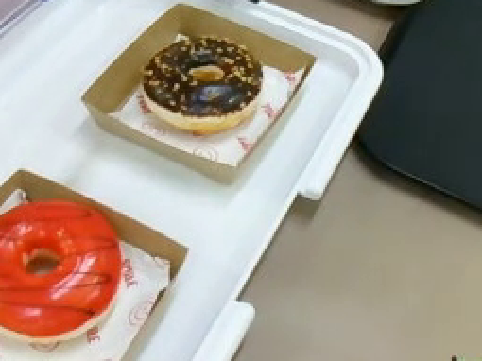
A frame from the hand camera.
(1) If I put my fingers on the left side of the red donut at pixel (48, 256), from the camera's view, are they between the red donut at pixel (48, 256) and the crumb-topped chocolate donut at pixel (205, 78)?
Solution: no
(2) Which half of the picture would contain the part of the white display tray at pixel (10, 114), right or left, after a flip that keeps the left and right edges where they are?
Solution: left
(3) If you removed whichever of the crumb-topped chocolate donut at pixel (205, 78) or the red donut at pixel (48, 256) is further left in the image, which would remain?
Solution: the crumb-topped chocolate donut
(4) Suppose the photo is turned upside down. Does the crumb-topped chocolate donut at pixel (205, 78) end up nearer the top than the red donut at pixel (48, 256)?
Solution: no
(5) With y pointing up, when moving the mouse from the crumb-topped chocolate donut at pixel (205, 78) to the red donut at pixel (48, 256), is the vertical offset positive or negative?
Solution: negative
